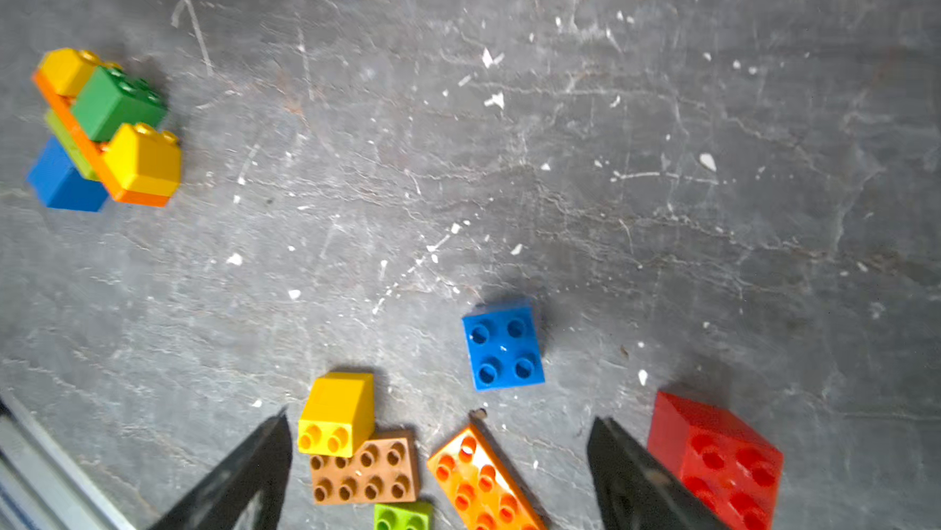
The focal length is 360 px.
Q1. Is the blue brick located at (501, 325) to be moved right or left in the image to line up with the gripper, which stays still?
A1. left

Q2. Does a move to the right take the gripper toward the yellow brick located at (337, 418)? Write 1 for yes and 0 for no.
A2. 0

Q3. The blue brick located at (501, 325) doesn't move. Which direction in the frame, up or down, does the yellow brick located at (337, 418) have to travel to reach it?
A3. up

